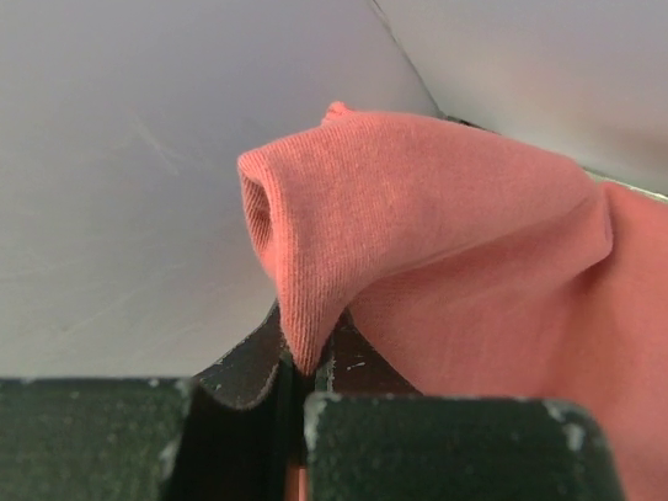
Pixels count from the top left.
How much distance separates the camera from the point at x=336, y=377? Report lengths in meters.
Approximately 0.082 meters.
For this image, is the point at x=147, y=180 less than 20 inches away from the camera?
yep
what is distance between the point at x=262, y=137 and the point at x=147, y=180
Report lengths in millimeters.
I'd say 79 millimeters.
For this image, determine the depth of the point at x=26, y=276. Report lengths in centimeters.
About 24.9 centimeters from the camera.
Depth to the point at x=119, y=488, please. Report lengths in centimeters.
Depth: 3.0 centimeters.
